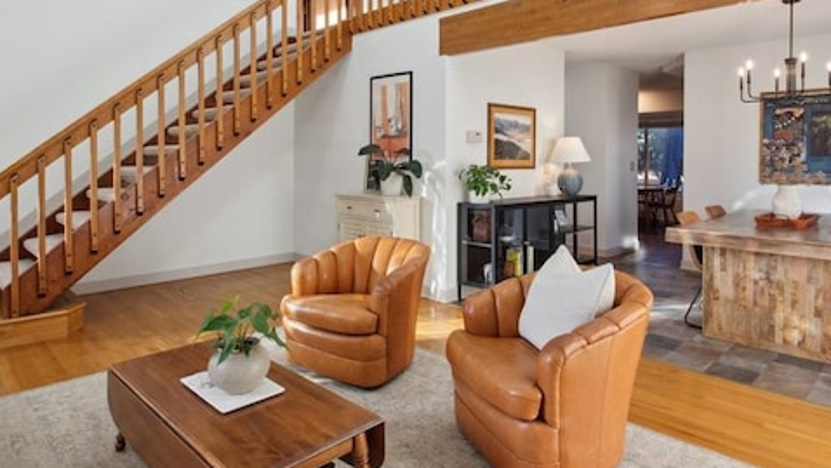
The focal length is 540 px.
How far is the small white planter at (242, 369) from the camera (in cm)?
204.1
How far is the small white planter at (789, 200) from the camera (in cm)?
434.0
